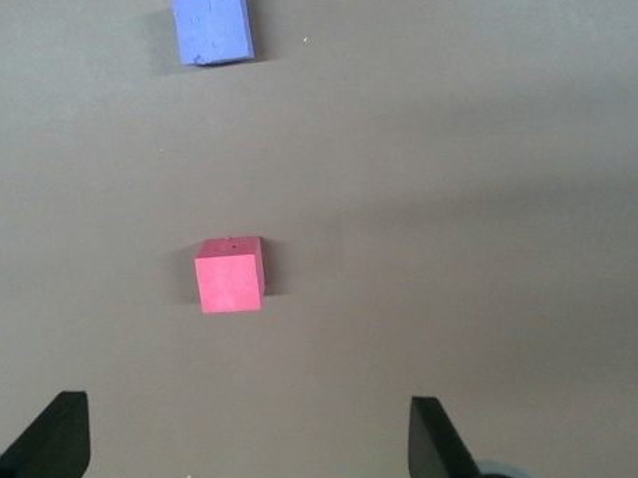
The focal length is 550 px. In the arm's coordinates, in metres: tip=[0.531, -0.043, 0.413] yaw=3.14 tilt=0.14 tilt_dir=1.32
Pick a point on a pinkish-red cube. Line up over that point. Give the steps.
Pinkish-red cube: at (228, 276)
Going straight down, the gripper lands at: (287, 191)
Error right in the image: about -0.059 m
Error up in the image: about -0.074 m
Image right, in the arm's axes = (cos(yaw), sin(yaw)) = (cos(3.14), sin(3.14)) = (-1.000, 0.002)
Image up, in the arm's axes = (-sin(yaw), cos(yaw)) = (-0.002, -1.000)
Move = error right * image right + error up * image up = -0.059 * (-1.000, 0.002) + (-0.074) * (-0.002, -1.000) = (0.059, 0.074) m
New position = tip + move = (0.531, -0.043) + (0.059, 0.074) = (0.590, 0.031) m
Distance to move = sqrt(0.059^2 + 0.074^2) = 0.095 m
Lined up before the move (within 0.02 m)? 0.095 >= 0.02, so no
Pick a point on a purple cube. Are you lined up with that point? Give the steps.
Purple cube: at (211, 26)
Going straight down, the gripper lands at: (287, 191)
Error right in the image: about -0.062 m
Error up in the image: about 0.160 m
Image right, in the arm's axes = (cos(yaw), sin(yaw)) = (cos(3.14), sin(3.14)) = (-1.000, 0.002)
Image up, in the arm's axes = (-sin(yaw), cos(yaw)) = (-0.002, -1.000)
Move = error right * image right + error up * image up = -0.062 * (-1.000, 0.002) + 0.160 * (-0.002, -1.000) = (0.062, -0.160) m
New position = tip + move = (0.531, -0.043) + (0.062, -0.160) = (0.593, -0.203) m
Distance to move = sqrt(0.062^2 + (-0.160)^2) = 0.172 m
Lined up (within 0.02 m)? 0.172 >= 0.02, so no
